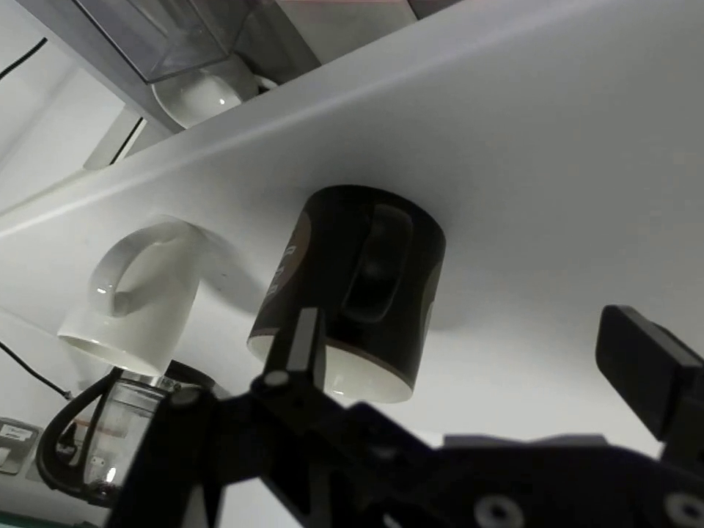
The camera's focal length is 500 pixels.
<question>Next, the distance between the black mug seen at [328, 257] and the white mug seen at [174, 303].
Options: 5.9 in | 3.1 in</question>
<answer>5.9 in</answer>
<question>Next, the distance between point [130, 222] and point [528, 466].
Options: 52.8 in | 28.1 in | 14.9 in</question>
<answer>14.9 in</answer>
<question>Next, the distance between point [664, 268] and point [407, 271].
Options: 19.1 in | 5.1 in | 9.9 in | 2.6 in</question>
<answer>5.1 in</answer>
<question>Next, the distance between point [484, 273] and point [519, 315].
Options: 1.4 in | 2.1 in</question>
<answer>2.1 in</answer>
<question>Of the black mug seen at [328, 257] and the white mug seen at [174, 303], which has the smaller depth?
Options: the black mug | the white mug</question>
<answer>the black mug</answer>
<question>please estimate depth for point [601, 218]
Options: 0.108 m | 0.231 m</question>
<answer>0.231 m</answer>
